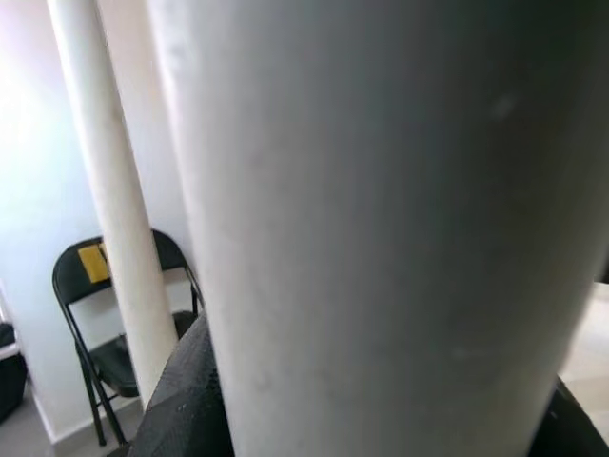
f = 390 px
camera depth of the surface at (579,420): 65 mm.
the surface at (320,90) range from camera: 43 mm.
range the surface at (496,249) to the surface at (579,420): 41 mm.
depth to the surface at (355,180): 45 mm.
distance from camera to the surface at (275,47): 43 mm.
